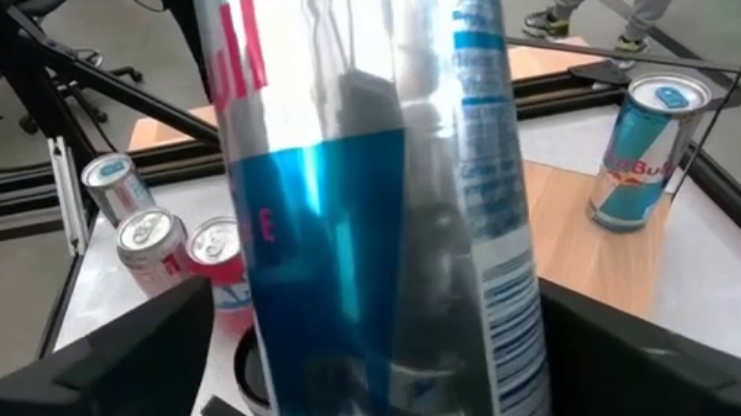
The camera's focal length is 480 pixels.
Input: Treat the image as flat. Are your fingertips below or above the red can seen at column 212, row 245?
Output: The fingertips appear below the red can seen at column 212, row 245 in the image.
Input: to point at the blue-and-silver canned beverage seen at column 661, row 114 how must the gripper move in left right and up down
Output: Adjust 24.5 cm right and 0.8 cm up.
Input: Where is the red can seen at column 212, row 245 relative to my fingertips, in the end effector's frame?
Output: The gripper should go 10.0 cm left, 10.1 cm down and 26.7 cm forward.
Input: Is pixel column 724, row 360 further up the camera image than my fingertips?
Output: No.
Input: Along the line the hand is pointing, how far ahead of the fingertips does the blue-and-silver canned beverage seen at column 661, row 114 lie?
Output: Around 26.2 cm forward.
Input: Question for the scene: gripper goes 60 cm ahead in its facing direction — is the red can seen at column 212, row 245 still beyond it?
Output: no
